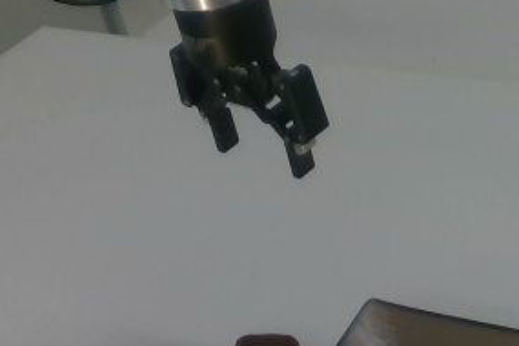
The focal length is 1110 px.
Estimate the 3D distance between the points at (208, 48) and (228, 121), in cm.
13.0
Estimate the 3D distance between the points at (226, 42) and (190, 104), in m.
0.13
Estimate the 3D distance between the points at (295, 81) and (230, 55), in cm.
5.4
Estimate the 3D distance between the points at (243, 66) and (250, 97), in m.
0.03
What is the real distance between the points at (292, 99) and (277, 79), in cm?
2.3
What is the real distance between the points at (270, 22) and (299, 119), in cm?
8.0
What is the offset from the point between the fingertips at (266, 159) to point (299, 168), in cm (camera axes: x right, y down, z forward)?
3.2, 0.7, -3.8
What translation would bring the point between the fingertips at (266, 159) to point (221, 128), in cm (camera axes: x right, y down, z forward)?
-4.1, -2.7, 1.0
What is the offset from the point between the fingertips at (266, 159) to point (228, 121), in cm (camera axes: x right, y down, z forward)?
-3.6, -3.3, 1.5
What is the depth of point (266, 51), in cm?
87.7
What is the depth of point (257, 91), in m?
0.89
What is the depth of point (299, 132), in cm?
88.4
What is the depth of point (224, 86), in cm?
91.6
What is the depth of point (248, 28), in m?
0.86
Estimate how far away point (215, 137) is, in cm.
97.1
